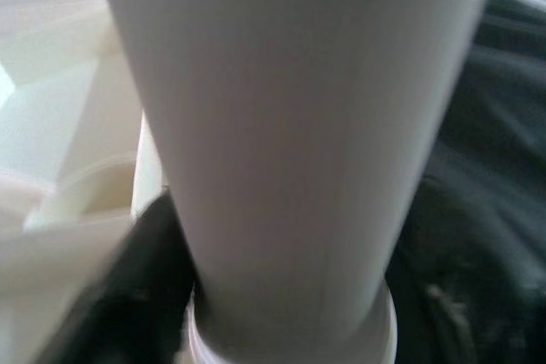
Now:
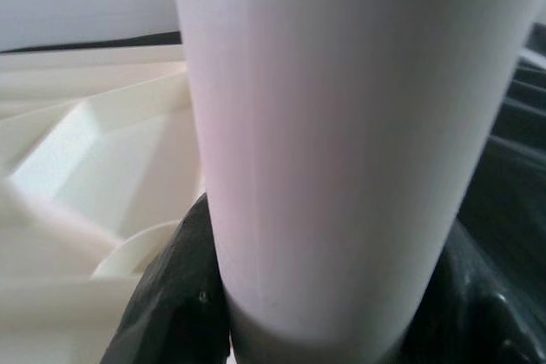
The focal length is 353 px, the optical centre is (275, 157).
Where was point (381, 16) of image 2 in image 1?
out of view
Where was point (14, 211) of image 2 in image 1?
out of view
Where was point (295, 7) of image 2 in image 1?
out of view
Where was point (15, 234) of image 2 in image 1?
out of view
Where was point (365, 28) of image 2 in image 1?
out of view
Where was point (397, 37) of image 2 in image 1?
out of view
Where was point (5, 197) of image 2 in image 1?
out of view
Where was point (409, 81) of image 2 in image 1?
out of view
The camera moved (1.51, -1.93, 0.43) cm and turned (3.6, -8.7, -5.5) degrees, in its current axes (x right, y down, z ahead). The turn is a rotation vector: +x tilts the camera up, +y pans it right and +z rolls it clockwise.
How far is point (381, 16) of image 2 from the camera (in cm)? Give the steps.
Match in image 1: out of view, so can't triangulate
Depth ≈ 3.9 cm
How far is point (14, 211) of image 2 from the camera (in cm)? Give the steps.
Match in image 1: out of view, so can't triangulate
Depth ≈ 20.9 cm
